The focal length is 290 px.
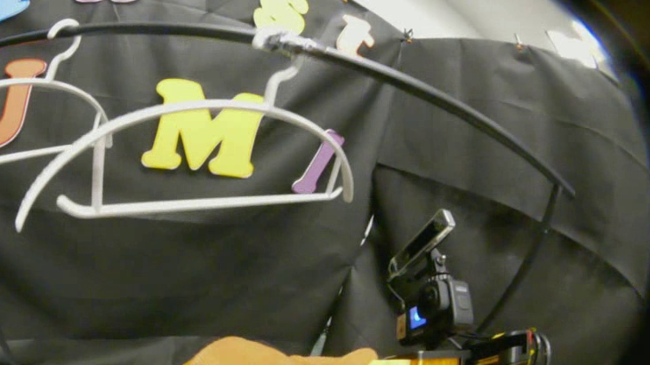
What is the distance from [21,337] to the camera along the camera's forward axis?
34.6 cm

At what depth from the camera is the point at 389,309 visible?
1039mm

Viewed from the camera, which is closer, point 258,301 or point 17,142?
point 17,142

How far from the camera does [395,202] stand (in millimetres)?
964

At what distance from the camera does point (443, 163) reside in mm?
989

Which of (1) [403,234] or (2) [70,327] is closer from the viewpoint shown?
(2) [70,327]

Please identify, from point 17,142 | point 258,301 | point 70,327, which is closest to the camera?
point 17,142

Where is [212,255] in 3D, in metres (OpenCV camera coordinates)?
(-0.330, 0.247, 0.775)

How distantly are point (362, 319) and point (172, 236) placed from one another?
819 millimetres

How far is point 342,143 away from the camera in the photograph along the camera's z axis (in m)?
0.911

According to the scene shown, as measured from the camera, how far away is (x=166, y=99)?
55.9cm

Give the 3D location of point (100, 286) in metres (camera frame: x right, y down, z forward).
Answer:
(-0.594, 0.311, 0.544)

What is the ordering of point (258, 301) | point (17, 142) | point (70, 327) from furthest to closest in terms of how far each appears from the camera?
point (258, 301), point (70, 327), point (17, 142)

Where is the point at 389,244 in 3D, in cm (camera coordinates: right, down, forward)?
(24.2, 23.8, 99.0)

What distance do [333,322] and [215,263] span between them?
582 mm

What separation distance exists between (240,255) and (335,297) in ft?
1.381

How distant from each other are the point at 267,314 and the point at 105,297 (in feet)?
1.975

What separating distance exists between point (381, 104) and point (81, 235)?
0.986m

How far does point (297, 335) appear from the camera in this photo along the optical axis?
0.997 m

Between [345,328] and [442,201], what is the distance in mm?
669

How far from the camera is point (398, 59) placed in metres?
0.920

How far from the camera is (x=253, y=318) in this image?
943 millimetres

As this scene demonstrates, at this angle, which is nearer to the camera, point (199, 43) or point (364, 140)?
point (199, 43)
